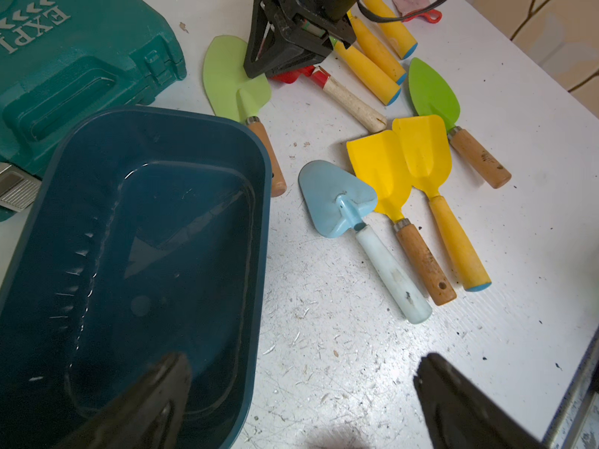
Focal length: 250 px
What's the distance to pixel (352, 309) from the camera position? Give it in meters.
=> 0.256
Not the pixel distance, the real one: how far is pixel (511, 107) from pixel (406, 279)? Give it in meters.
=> 0.334
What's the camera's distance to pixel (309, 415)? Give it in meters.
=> 0.223
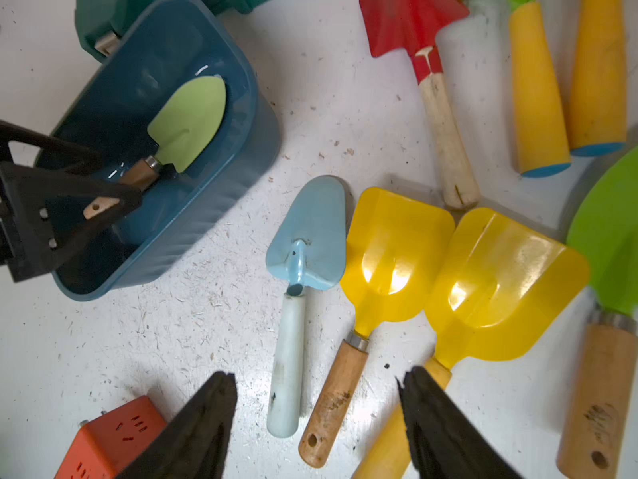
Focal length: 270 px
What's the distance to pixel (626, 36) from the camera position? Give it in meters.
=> 0.178
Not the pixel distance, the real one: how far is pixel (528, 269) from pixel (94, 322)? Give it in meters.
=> 0.422
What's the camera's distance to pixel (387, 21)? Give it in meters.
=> 0.204
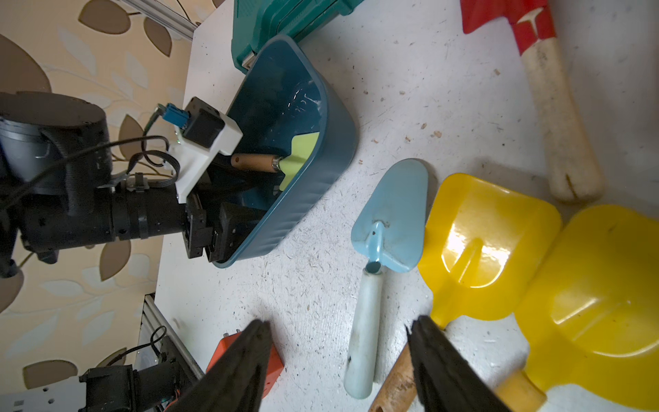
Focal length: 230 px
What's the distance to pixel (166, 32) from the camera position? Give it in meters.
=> 0.650
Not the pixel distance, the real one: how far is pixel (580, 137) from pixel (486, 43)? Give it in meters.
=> 0.097
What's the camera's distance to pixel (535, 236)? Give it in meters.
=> 0.134
